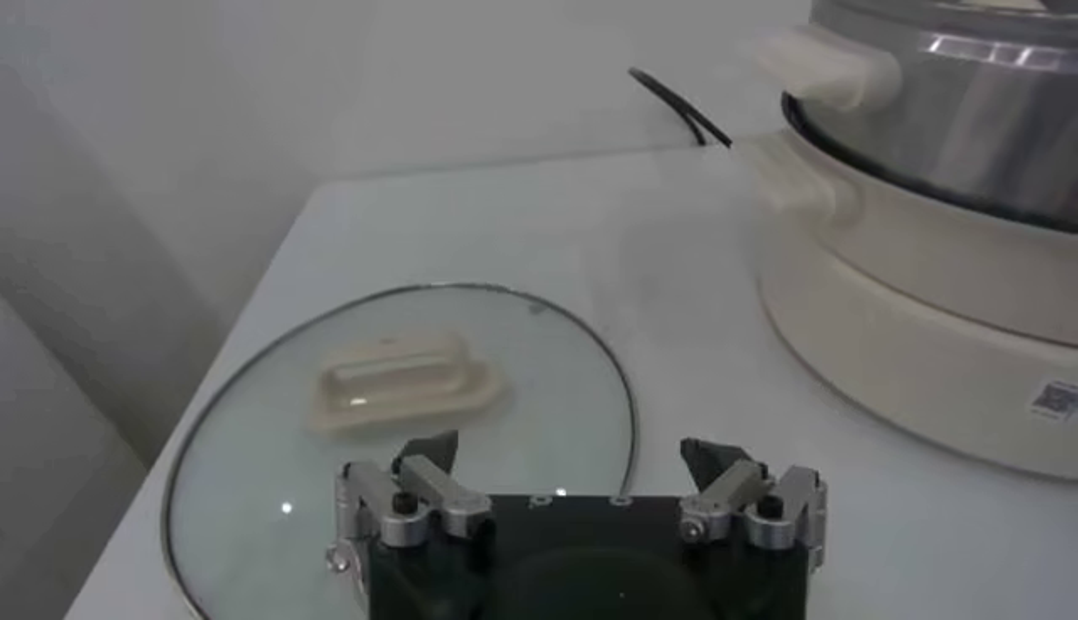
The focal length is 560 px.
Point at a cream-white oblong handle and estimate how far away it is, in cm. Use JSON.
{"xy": [836, 71], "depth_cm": 24.5}
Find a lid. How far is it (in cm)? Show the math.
Pixel: (548, 440)
Edges: (165, 549), (600, 342)
Size in pixels = √((600 − 165)² + (549 − 342)²) = 482 px
Physical size ≈ 28.4 cm
Depth = focal length × physical size ÷ size in pixels = 560 × 28.4 ÷ 482 = 33.0 cm
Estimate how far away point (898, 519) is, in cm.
28.6
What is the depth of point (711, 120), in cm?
63.5
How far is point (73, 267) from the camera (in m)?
0.677
